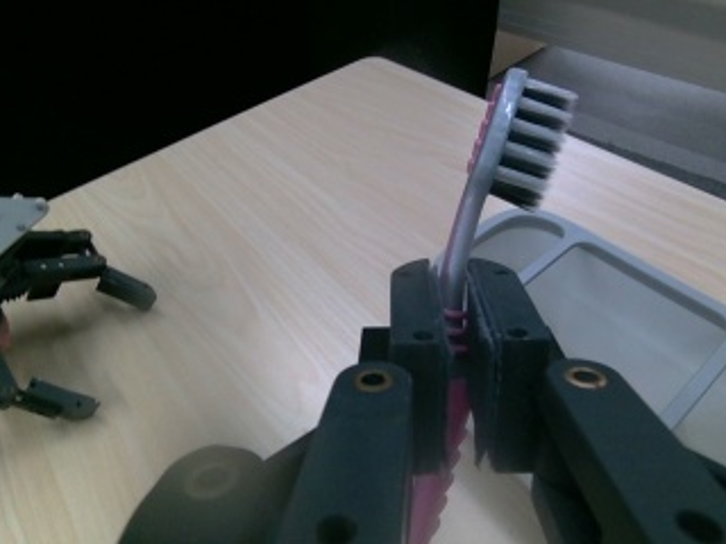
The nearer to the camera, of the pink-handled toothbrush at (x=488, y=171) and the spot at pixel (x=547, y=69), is the pink-handled toothbrush at (x=488, y=171).
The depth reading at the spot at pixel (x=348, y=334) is 34.8 centimeters.
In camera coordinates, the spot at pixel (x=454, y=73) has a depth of 149.3 centimeters.
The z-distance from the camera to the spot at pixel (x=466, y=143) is 48.8 centimeters.
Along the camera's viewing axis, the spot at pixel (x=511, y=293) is 9.0 centimeters out.
